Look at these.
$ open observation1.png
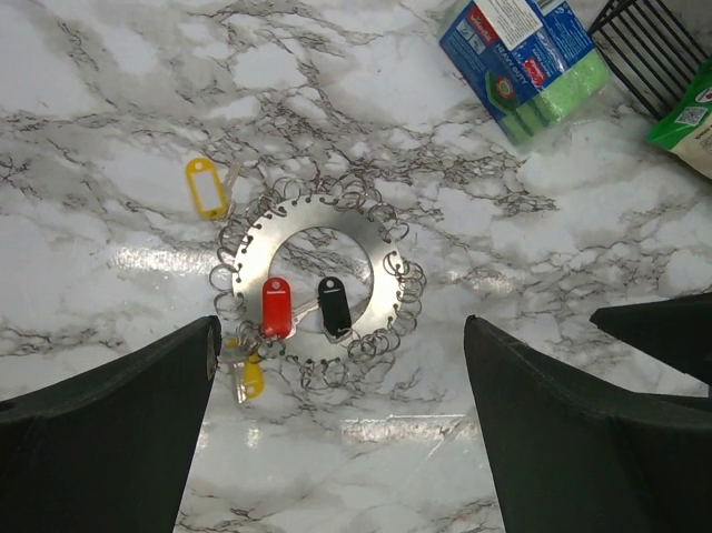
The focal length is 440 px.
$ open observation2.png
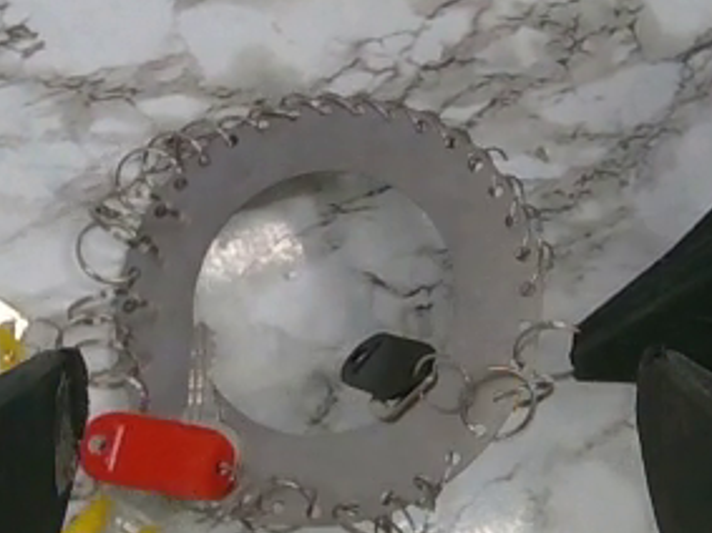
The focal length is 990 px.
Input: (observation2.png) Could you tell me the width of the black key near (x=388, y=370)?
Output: 2.3 cm.
